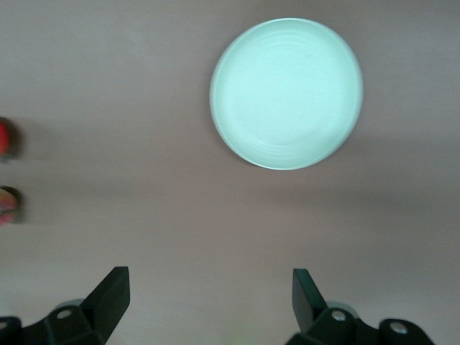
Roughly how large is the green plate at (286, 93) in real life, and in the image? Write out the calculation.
True size ≈ 24.1 cm
Opposite edges: (210, 94), (362, 94)
Size in pixels = 362 - 210 = 152 px
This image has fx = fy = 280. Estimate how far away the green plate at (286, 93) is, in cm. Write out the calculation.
Distance from the camera = focal length * true size / size in pixels = 280 * 24.1 / 152 = 44.4 cm
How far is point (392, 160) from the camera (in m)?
0.464
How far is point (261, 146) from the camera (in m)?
0.465
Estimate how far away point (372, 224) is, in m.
0.499
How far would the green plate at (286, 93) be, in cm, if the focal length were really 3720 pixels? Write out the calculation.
Distance from the camera = focal length * true size / size in pixels = 3720 * 24.1 / 152 = 589.8 cm
